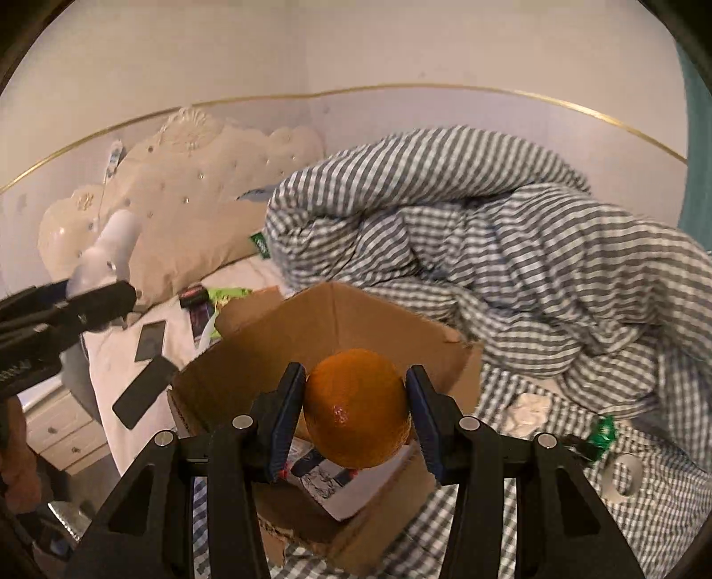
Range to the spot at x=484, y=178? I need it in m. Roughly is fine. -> The camera is 0.39 m from the spot at x=484, y=178.
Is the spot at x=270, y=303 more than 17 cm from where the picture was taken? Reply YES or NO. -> YES
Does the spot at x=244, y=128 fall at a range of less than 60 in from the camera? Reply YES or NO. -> YES
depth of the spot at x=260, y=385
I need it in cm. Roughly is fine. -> I'd estimate 36 cm.
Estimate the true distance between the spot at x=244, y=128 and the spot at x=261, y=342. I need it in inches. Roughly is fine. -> Approximately 50 in.
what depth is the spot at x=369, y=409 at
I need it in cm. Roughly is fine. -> It's about 10 cm away.
